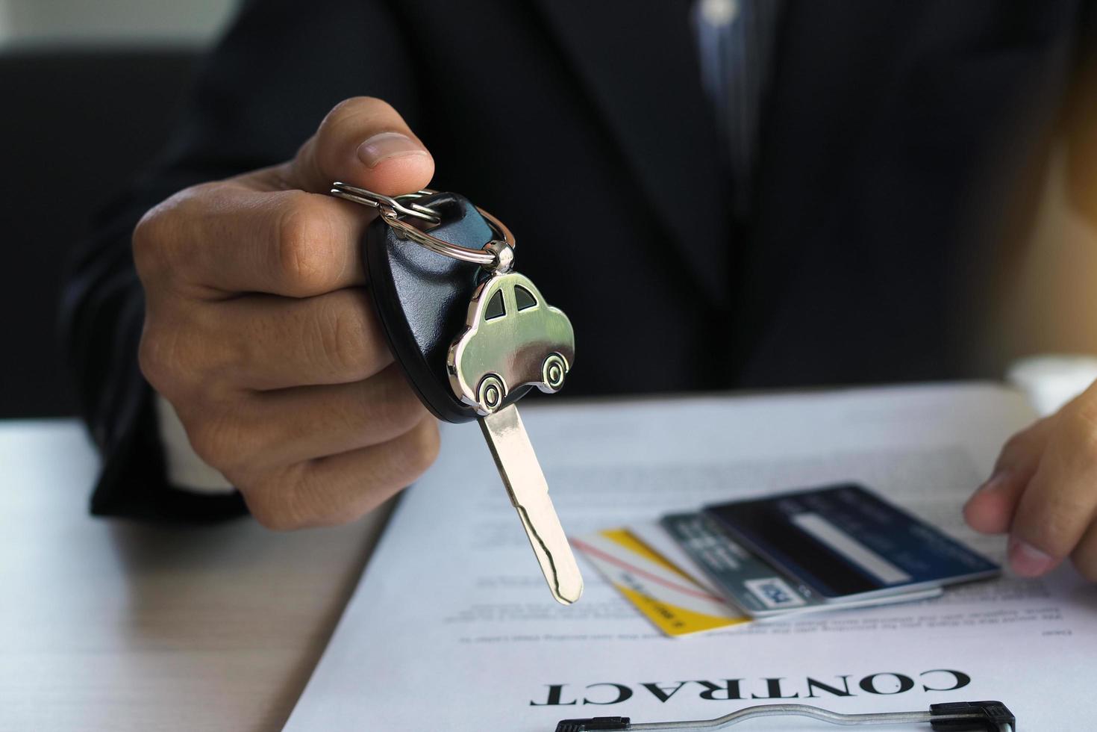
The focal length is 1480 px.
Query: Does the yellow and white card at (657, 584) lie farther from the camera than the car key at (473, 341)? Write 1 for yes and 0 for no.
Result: 1
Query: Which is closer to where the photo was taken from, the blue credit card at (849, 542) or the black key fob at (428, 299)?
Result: The black key fob.
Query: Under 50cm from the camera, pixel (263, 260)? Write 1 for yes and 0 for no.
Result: 1
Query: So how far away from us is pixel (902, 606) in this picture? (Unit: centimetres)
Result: 35.2cm.
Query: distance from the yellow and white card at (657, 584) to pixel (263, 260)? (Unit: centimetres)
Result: 12.6cm.
